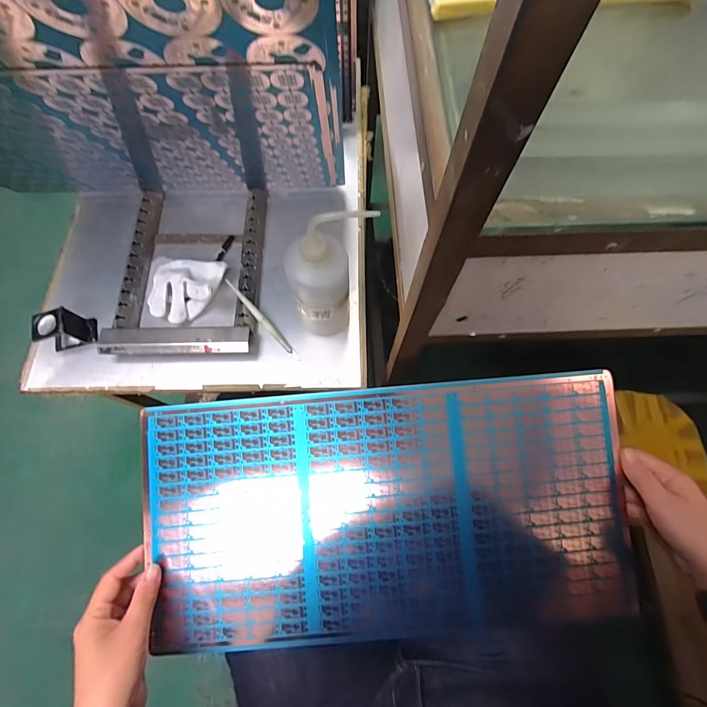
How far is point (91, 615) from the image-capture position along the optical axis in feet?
1.09

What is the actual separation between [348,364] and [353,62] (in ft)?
1.52

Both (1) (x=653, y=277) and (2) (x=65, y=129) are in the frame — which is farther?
(2) (x=65, y=129)

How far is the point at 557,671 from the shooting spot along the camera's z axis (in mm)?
355

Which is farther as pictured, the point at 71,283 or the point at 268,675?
the point at 71,283

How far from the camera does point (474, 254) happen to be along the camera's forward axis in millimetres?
257

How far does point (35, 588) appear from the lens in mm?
828

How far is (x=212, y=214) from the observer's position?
0.58 meters

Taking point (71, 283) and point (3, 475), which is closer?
point (71, 283)

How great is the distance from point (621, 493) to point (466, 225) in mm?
348

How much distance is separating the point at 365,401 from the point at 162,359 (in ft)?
0.96

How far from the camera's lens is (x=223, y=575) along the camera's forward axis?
375 mm

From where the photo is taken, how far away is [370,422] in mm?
384

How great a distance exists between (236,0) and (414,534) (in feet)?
1.46

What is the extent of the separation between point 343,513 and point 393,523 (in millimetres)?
52

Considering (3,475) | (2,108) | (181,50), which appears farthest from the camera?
(3,475)

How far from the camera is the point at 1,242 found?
4.425ft

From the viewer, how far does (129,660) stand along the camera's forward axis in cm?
31.2

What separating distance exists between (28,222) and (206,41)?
1572mm

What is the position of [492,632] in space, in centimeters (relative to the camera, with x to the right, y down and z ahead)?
(13.7, 27.6, 36.6)

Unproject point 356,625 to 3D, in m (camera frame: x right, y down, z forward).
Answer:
(0.003, 0.273, 0.371)

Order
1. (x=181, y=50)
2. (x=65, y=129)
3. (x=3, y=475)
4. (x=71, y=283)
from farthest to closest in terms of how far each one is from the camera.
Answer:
(x=3, y=475) > (x=71, y=283) > (x=65, y=129) > (x=181, y=50)

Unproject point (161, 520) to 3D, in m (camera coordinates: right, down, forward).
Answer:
(-0.197, 0.172, 0.380)
